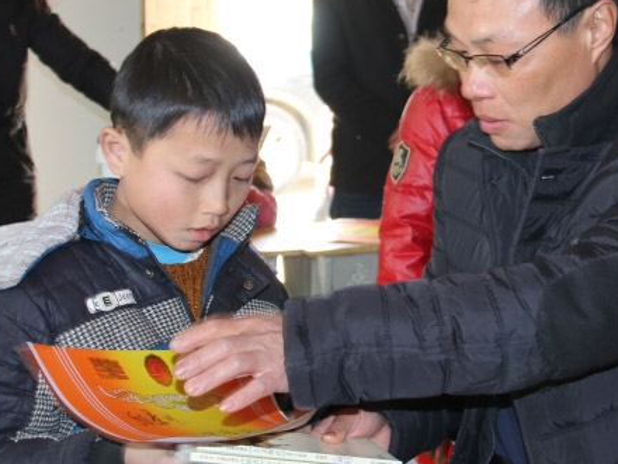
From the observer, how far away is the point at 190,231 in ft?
5.51

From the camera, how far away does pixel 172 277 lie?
5.68ft

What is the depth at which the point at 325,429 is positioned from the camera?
1500 mm

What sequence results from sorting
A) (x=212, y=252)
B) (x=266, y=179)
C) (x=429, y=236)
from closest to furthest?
(x=212, y=252), (x=429, y=236), (x=266, y=179)

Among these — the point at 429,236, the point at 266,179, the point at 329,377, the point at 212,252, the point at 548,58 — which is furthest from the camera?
the point at 266,179

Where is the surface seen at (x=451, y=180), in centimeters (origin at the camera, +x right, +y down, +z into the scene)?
(21, -8, 169)

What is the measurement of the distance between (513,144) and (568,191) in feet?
0.37

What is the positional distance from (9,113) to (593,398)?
3.22 meters

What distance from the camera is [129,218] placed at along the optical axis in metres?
1.72

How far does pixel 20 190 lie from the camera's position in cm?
425

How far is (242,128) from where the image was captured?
1.70m

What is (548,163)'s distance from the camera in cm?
148

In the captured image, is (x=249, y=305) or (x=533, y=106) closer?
(x=533, y=106)

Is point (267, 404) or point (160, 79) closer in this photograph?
point (267, 404)

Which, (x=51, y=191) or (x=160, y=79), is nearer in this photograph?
(x=160, y=79)

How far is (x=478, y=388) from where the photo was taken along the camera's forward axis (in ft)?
3.97

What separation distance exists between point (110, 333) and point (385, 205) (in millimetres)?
1442

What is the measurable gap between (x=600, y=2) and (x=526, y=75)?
139 millimetres

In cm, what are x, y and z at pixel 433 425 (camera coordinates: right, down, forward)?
(18, 28, 166)

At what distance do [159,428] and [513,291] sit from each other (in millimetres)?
402

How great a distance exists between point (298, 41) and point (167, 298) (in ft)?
20.5

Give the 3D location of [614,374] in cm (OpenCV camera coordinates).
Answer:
(37, 17, 137)

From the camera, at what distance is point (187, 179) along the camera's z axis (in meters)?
1.66
